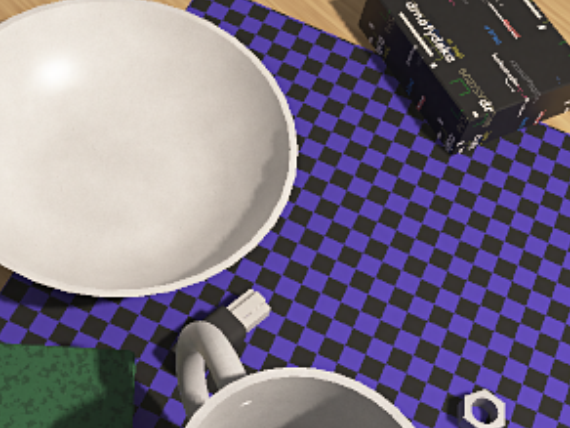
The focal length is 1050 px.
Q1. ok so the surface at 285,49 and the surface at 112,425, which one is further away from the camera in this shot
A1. The surface at 285,49

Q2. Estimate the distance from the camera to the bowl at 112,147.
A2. 45.4 centimetres

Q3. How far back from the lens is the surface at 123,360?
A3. 37.3 centimetres

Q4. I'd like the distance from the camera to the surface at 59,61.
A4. 46.0 centimetres

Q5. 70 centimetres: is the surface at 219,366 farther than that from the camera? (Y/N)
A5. N

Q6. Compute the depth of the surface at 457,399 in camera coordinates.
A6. 42.1 centimetres

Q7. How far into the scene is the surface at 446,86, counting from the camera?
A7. 47.4 centimetres

